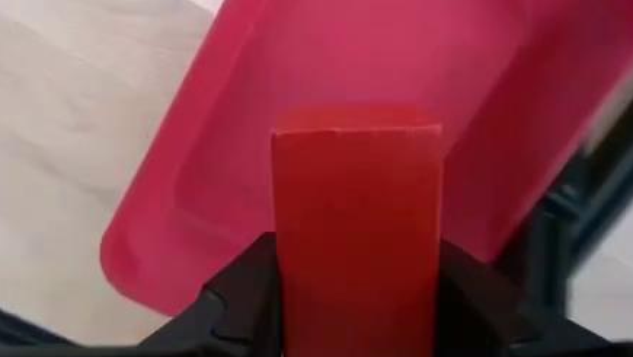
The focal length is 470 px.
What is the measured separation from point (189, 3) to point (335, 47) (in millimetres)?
66

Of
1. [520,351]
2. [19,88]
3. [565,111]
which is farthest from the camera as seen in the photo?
[19,88]

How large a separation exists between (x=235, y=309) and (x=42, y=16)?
19.0 cm

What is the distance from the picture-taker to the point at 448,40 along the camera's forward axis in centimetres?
21.3

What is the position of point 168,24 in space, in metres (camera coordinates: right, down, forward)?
(-0.065, -0.068, 0.203)

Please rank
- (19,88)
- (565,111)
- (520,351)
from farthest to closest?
(19,88) > (565,111) > (520,351)

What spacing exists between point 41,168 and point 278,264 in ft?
0.598

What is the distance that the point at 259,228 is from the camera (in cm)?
23.5

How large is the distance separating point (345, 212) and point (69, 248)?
201 millimetres

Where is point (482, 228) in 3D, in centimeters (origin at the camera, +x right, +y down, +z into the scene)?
(6.3, 1.9, 18.0)

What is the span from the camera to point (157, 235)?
0.206 meters

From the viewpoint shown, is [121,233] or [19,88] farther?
[19,88]

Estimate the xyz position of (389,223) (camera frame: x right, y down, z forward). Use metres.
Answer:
(0.013, 0.008, 0.082)

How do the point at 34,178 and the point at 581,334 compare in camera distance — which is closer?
the point at 581,334

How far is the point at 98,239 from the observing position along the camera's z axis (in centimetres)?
23.2

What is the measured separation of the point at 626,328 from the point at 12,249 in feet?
1.080

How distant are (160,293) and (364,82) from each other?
4.94 inches

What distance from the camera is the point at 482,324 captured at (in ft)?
0.227

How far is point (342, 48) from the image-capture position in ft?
0.691

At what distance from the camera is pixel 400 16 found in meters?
0.208

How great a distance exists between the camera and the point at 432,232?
0.083 meters

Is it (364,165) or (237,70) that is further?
(237,70)

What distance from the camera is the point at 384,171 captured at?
8.0 centimetres
